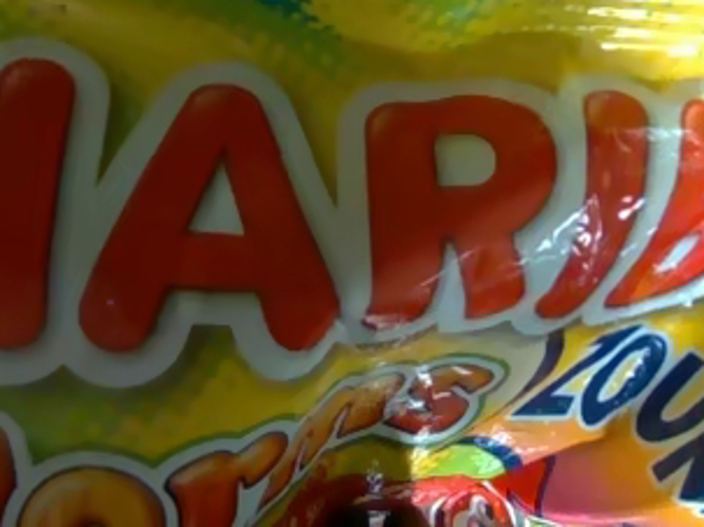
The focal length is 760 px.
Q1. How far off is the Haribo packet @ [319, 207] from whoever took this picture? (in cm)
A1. 5.7 centimeters.

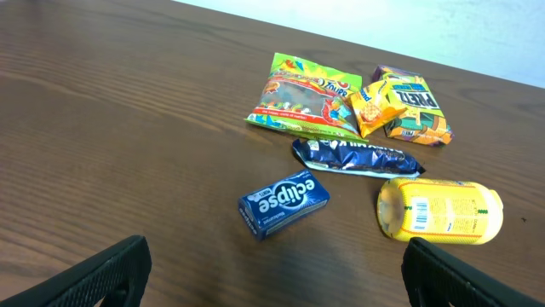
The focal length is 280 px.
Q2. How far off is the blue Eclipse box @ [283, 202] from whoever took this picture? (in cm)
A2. 24.7 centimeters.

